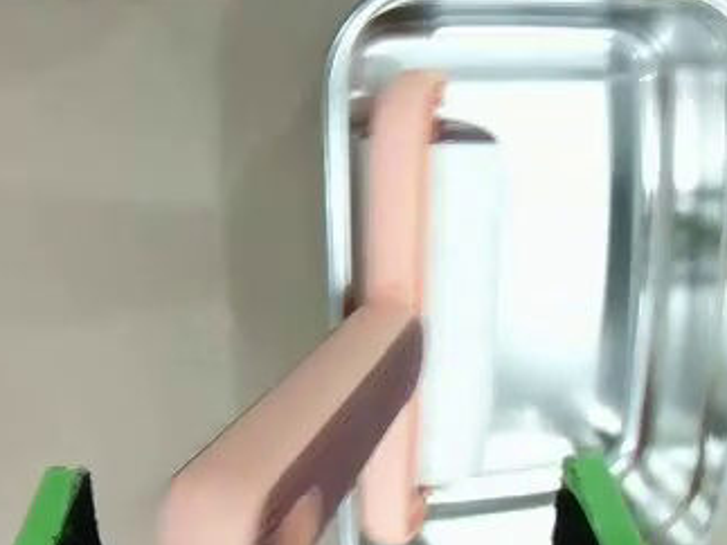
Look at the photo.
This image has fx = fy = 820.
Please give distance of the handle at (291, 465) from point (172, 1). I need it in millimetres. I get 163mm.
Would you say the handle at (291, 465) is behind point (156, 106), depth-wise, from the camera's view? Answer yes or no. no
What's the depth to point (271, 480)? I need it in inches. 4.5in.
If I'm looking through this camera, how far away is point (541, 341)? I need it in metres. Around 0.279m.
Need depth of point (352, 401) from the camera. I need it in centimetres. Estimated at 15.2cm.
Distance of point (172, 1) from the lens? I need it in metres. About 0.232m.
